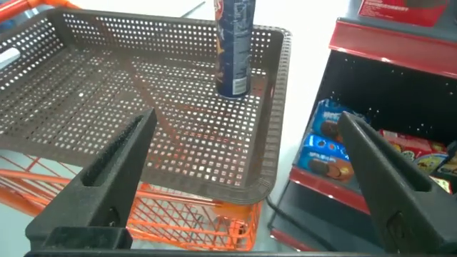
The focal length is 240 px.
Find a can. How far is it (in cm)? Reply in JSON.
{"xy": [233, 11], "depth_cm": 29.4}
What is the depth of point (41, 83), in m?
0.45
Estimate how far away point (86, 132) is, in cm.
37.4
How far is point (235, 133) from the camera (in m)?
0.36
